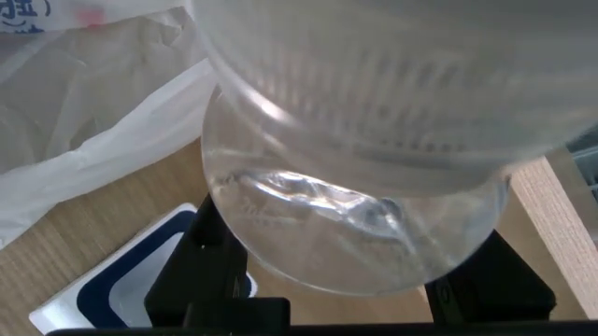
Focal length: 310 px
the point at [52, 231] depth value:
22.6 cm
the point at [113, 203] depth value:
26.0 cm
the point at [128, 315] depth value:
18.5 cm
the point at [118, 273] depth value:
19.0 cm
the point at [187, 169] depth value:
30.9 cm
the point at [129, 230] depth value:
25.9 cm
